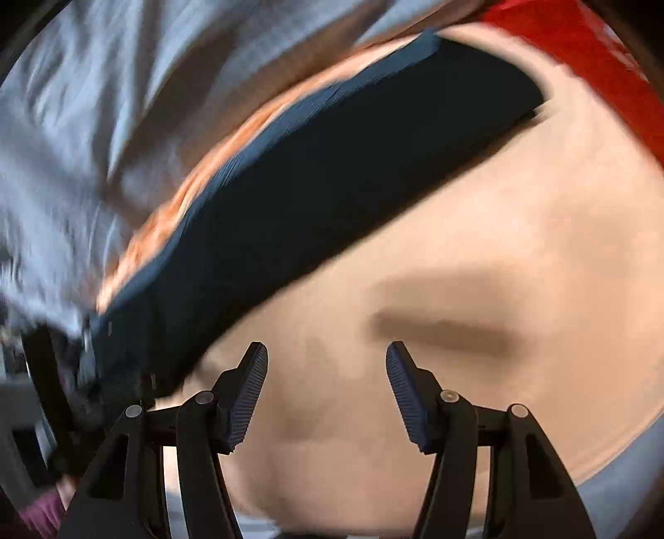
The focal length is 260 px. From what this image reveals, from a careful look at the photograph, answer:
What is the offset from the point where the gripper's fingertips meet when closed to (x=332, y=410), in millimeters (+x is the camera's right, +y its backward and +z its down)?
(3, -30, 51)

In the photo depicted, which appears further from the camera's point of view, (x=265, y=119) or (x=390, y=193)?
(x=265, y=119)

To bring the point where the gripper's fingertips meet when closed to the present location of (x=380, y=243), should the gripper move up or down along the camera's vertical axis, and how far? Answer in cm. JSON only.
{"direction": "up", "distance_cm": 6.2}

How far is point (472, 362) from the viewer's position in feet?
0.419

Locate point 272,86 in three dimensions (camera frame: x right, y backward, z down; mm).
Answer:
(-57, -210, -209)

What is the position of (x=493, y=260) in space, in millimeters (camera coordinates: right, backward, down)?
(104, -135, -13)

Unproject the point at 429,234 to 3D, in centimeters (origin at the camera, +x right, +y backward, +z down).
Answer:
(6.5, -15.0, -3.0)

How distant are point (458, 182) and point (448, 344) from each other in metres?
0.107

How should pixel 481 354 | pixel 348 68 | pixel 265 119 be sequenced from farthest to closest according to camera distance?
pixel 265 119, pixel 348 68, pixel 481 354

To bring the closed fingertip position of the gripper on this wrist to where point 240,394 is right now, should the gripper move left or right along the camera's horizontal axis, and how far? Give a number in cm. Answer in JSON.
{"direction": "left", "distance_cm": 3.0}

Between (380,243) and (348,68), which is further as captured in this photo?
(348,68)

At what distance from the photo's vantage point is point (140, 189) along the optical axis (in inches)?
10.70

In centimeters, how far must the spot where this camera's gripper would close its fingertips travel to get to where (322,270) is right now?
6.6

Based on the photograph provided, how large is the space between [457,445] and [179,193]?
0.396 m

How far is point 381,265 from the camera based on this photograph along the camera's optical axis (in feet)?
0.522

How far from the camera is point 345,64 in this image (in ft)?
0.677

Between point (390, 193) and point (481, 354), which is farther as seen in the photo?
point (390, 193)

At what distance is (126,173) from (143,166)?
0.029 metres

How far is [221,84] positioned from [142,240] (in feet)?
0.997

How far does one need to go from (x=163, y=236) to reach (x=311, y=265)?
1.043ft

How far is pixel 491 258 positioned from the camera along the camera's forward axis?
0.444 feet

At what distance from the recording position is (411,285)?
5.85 inches

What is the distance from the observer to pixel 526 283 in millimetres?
123

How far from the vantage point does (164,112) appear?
18.5cm

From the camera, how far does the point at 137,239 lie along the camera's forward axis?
354 mm

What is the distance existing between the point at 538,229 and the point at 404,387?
13.5cm

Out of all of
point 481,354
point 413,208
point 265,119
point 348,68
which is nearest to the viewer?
point 481,354
